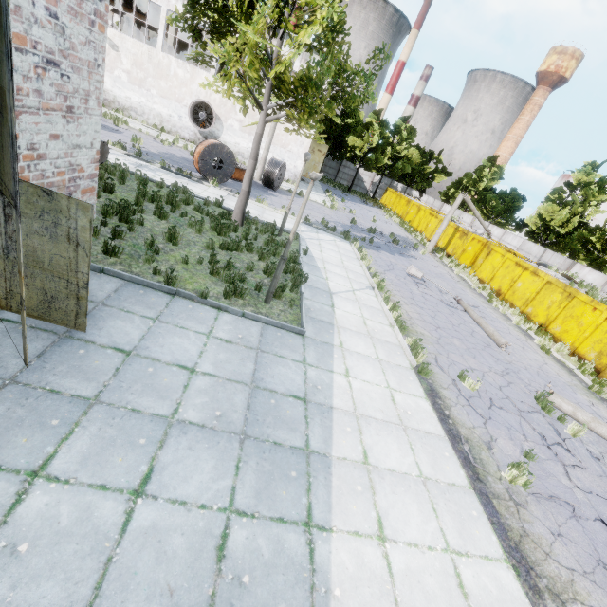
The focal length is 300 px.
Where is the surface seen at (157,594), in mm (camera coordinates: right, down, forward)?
(-1299, 2593, 2707)

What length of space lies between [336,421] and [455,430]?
9.38 ft

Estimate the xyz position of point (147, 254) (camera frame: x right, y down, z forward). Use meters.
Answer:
(-3.70, -1.16, 7.20)

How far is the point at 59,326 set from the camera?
4762 mm

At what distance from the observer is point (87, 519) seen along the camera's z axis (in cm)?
296

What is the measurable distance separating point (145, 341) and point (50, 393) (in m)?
1.50

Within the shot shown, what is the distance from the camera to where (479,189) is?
40656 millimetres

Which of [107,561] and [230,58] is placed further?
[230,58]

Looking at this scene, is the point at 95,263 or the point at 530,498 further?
the point at 95,263

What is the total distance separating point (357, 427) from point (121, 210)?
8.22 metres

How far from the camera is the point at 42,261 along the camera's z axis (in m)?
4.10

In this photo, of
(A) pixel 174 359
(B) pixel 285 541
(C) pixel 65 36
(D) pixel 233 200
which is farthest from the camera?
(D) pixel 233 200

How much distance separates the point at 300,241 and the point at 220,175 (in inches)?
286

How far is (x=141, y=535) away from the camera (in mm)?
3006

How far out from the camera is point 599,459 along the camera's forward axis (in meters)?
7.29

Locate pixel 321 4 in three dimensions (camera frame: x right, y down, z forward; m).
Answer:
(0.47, -8.06, 8.17)

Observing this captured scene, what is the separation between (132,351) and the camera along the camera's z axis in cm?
489

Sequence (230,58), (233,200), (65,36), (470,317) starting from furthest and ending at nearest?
(233,200) → (470,317) → (230,58) → (65,36)

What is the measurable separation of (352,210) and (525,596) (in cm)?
2823

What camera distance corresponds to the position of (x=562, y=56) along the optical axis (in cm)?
6869

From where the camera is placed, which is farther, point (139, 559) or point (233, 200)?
point (233, 200)

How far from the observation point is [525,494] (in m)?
5.48

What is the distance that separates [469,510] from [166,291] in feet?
22.2
